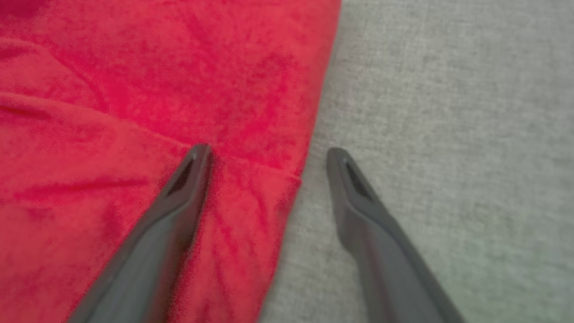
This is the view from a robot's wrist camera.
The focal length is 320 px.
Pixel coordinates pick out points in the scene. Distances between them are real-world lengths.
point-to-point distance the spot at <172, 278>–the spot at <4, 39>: 11cm
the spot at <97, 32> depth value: 10cm
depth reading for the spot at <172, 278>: 7cm
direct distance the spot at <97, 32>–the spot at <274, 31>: 6cm
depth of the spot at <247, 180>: 9cm
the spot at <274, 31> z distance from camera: 9cm
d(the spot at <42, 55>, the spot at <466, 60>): 15cm
